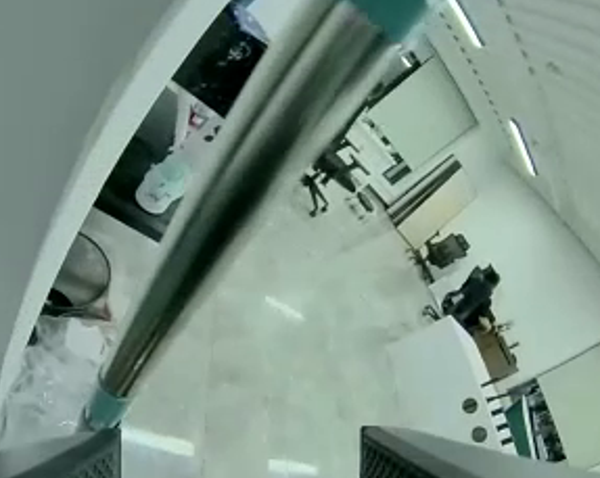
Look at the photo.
Question: Does the spot at (362, 332) appear closer to the camera than the spot at (383, 301) in this picture?
a) No
b) Yes
Answer: b

Question: How distant is the spot at (343, 295) from the spot at (383, 301)?
a) 0.57 m
b) 0.87 m
Answer: b

Question: I'm trying to tell which is farther from the camera, the spot at (116, 28) or the spot at (314, 395).
a) the spot at (314, 395)
b) the spot at (116, 28)
Answer: a

